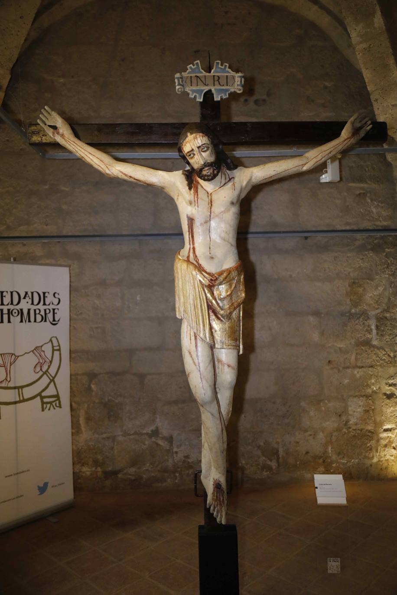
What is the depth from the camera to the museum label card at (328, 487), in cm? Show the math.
Edge pixels: (314, 490), (345, 490)
True span across the line of sight ≈ 21.5 cm
Apparent span = 345 − 314 = 31 px
Focal length ≈ 430 px
Distance from the camera = focal length × true span ÷ apparent span = 430 × 21.5 ÷ 31 = 298.2 cm
